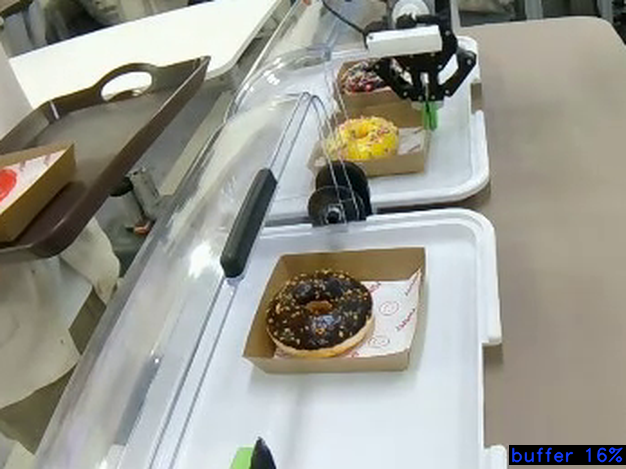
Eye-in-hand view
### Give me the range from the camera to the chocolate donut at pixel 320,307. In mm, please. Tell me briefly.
Depth: 560mm.

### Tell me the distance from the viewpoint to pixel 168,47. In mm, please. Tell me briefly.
It's 1475mm away.

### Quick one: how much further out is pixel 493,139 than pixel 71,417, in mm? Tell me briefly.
Roughly 431mm.

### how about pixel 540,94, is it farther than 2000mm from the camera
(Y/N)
N

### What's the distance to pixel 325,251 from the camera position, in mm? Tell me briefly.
610mm, roughly.

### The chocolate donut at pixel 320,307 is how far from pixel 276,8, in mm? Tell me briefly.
That's roughly 1200mm.

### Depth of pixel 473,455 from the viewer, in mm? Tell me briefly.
That's 433mm.

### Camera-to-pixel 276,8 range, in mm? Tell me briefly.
The camera is 1576mm from pixel 276,8.

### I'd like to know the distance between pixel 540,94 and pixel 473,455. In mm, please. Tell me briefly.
It comes to 569mm.

